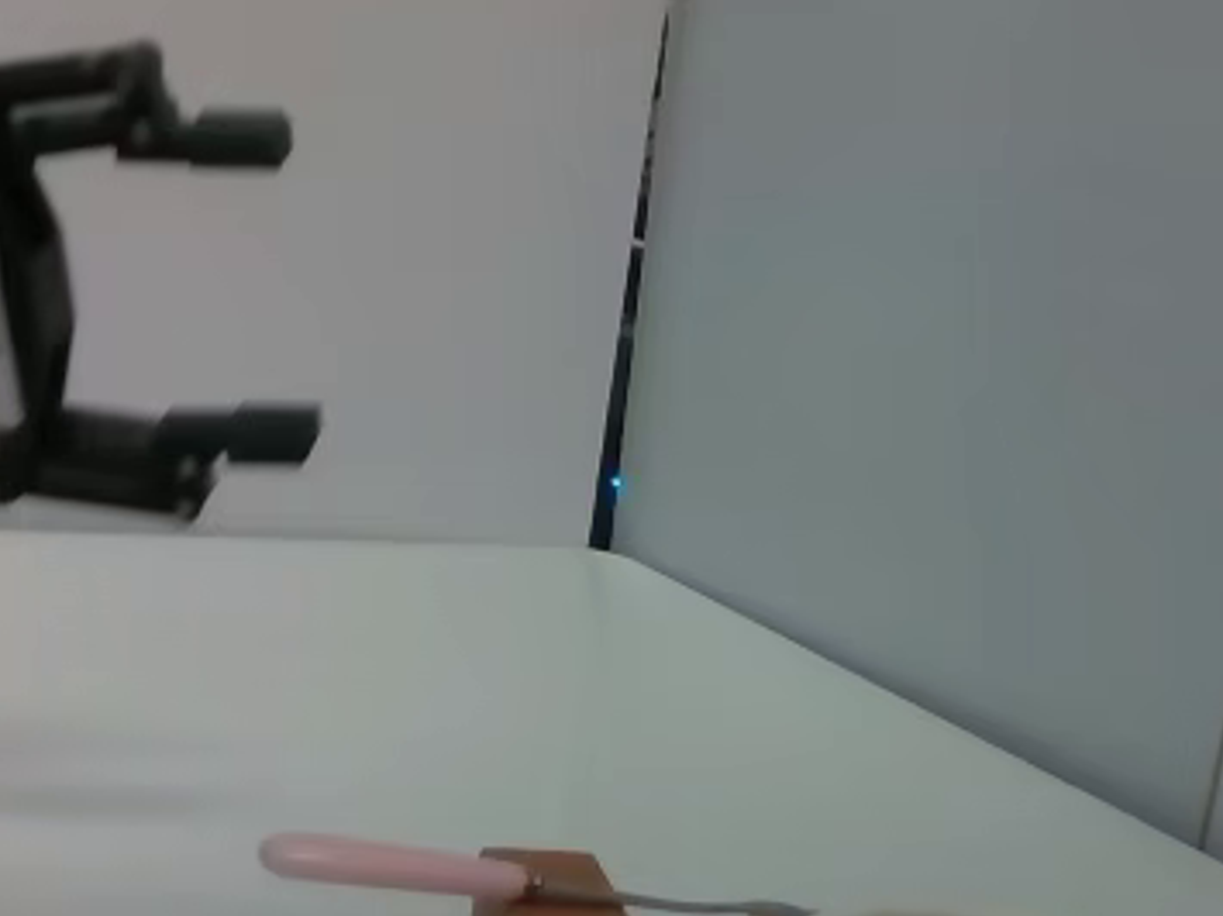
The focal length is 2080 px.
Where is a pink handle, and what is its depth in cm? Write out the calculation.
Position in the image: (322, 859)
Edges: (260, 852), (527, 882)
Size in the image = √((527 − 260)² + (882 − 852)²) = 269 px
Physical size ≈ 6.0 cm
Distance = focal length × physical size / size in the image = 2080 × 6.0 / 269 = 46.4 cm
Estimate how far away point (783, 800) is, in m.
0.678
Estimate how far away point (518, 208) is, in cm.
91.9
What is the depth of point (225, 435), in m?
0.514
